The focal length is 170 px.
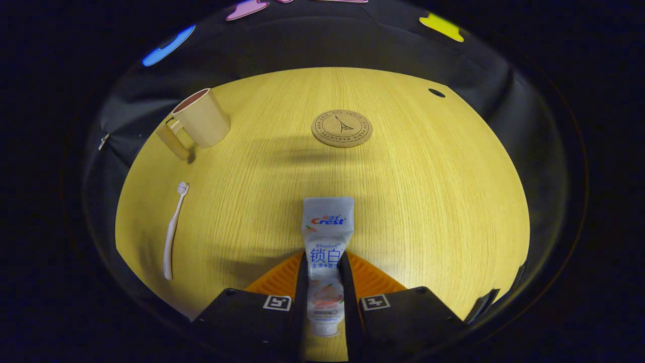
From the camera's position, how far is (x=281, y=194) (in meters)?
0.19

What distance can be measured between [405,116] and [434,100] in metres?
0.18

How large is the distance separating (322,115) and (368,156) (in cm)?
12.1

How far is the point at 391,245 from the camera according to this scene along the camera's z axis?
0.496ft

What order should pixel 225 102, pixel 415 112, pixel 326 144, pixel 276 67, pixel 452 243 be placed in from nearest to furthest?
pixel 452 243
pixel 326 144
pixel 415 112
pixel 225 102
pixel 276 67

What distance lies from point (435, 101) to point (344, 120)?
0.29 meters

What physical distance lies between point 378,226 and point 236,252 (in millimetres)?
163

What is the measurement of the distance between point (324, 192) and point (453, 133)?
296mm

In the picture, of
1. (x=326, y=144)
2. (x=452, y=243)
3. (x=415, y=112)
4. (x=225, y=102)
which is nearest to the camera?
(x=452, y=243)

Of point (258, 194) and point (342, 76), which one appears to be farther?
point (342, 76)

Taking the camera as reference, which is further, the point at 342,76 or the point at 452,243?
the point at 342,76

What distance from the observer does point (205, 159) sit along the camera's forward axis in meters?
0.22

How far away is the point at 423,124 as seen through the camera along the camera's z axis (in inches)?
9.55

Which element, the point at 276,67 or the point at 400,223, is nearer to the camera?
the point at 400,223

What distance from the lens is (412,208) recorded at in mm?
170

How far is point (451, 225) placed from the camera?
0.504ft

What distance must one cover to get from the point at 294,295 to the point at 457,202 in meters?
0.23

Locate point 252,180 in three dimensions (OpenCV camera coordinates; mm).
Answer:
(-91, -8, 196)

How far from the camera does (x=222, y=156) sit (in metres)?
0.22

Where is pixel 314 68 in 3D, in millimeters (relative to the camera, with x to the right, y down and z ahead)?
(-28, -422, 386)

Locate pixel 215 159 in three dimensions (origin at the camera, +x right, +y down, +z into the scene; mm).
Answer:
(-175, -49, 218)

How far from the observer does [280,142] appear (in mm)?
227

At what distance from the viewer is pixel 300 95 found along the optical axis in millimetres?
297
